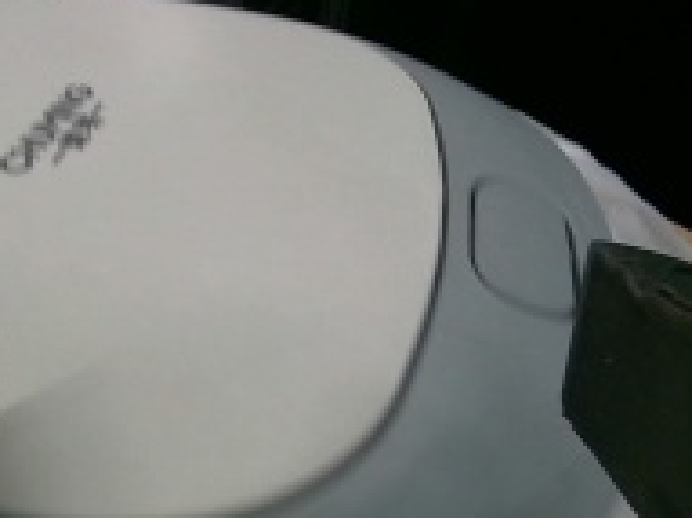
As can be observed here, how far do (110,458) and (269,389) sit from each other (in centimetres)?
2.6

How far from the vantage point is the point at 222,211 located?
14.8 centimetres

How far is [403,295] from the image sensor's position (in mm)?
136

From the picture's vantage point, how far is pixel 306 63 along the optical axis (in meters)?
0.202

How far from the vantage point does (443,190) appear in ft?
0.544

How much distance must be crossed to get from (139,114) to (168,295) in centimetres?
5.9

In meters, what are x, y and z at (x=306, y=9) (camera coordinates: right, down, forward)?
(-0.097, -0.565, 1.814)

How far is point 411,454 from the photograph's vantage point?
4.36 inches

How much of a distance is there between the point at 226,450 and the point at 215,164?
7.1cm

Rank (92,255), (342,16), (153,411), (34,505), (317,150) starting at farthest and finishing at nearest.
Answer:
1. (342,16)
2. (317,150)
3. (92,255)
4. (153,411)
5. (34,505)

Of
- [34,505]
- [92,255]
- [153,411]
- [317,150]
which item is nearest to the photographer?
[34,505]

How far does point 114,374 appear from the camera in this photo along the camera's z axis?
4.50 inches

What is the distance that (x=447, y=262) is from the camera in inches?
5.72

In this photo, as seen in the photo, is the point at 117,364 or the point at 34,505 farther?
the point at 117,364

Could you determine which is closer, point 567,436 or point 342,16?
point 567,436

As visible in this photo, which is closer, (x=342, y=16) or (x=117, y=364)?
(x=117, y=364)

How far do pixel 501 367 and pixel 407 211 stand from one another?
1.58 inches

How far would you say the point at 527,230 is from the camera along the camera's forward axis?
161 mm

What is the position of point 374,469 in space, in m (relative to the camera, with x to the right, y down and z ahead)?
(0.004, 0.028, 0.107)

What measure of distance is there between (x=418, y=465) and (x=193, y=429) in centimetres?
3.2

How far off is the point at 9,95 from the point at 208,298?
7.9cm

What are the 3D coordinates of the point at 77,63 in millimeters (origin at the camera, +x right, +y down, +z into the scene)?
(-65, -47, 184)

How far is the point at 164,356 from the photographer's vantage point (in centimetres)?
11.8
